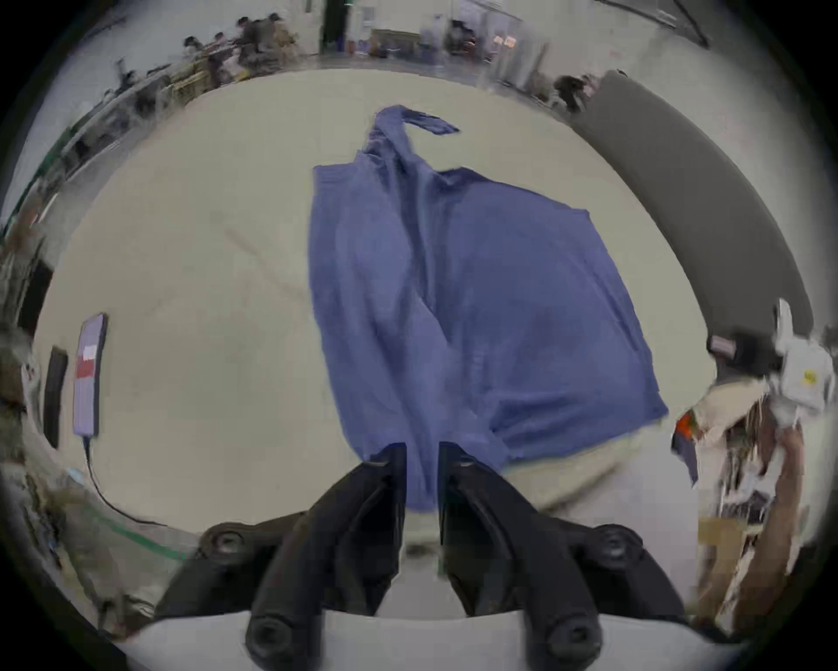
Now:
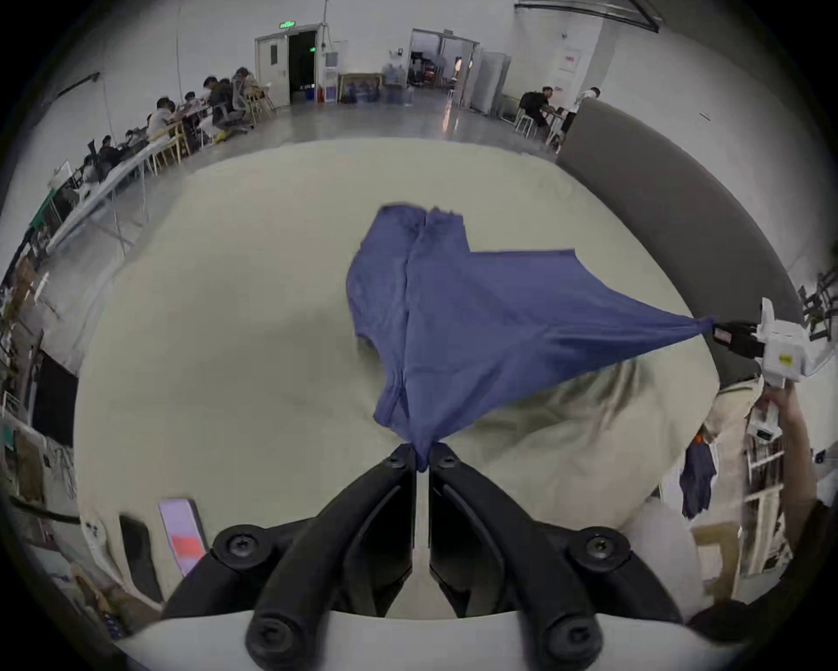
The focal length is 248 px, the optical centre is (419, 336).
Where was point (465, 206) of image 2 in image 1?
[460, 118]
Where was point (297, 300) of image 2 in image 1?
[269, 151]
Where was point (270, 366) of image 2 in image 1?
[224, 190]
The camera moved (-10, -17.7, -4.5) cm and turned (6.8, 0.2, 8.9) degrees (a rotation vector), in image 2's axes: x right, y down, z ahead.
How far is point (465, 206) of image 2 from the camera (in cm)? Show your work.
In image 1: (460, 118)
Lens distortion: too large to triangulate
Estimated depth ≈ 59.0 cm
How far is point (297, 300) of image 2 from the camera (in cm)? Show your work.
In image 1: (269, 151)
Lens distortion: too large to triangulate
Estimated depth ≈ 37.1 cm
